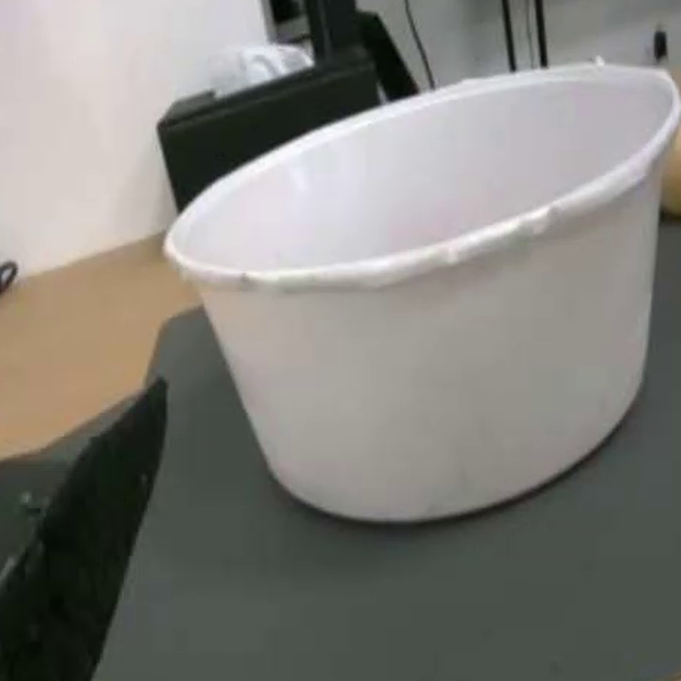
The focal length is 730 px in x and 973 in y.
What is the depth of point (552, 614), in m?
0.239
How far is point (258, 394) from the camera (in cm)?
28.8
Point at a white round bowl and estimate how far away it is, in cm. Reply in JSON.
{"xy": [446, 289], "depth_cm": 23.3}
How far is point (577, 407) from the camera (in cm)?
27.4
